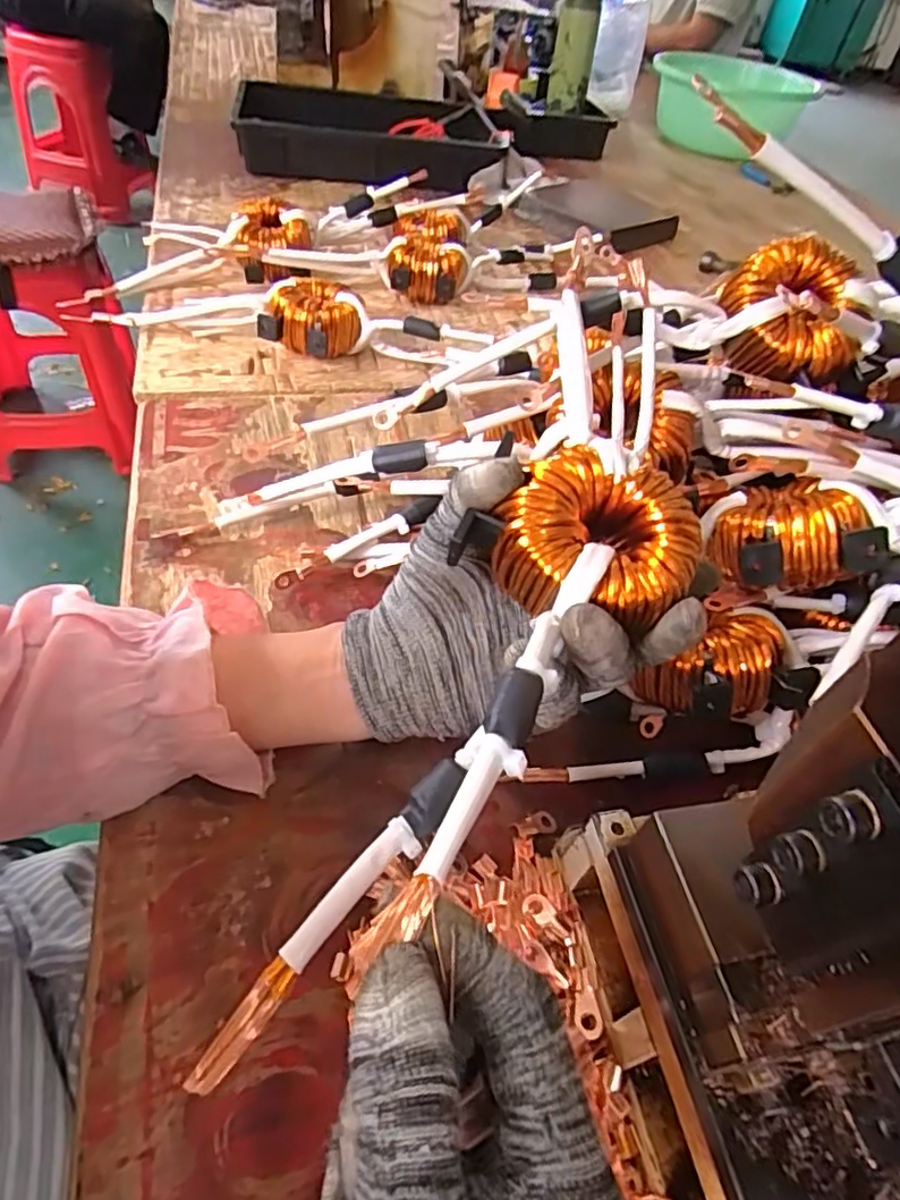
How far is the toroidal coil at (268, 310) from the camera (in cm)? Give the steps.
Edges: (64, 306), (355, 352)
Actual size ≈ 26.2 cm
Size in pixels = √((355 - 64)² + (352 - 306)²) = 295 px
Focal length ≈ 670 px
Distance from the camera = focal length · actual size / size in pixels = 670 · 26.2 / 295 = 59.5 cm
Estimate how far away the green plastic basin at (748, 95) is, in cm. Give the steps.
Edges: (653, 60), (822, 94)
Actual size ≈ 32.0 cm
Size in pixels = √((822 - 653)² + (94 - 60)²) = 172 px
Distance from the camera = focal length · actual size / size in pixels = 670 · 32.0 / 172 = 124.7 cm
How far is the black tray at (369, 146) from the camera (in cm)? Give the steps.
Edges: (232, 126), (502, 153)
Actual size ≈ 39.2 cm
Size in pixels = √((502 - 232)² + (153 - 126)²) = 271 px
Distance from the camera = focal length · actual size / size in pixels = 670 · 39.2 / 271 = 96.9 cm
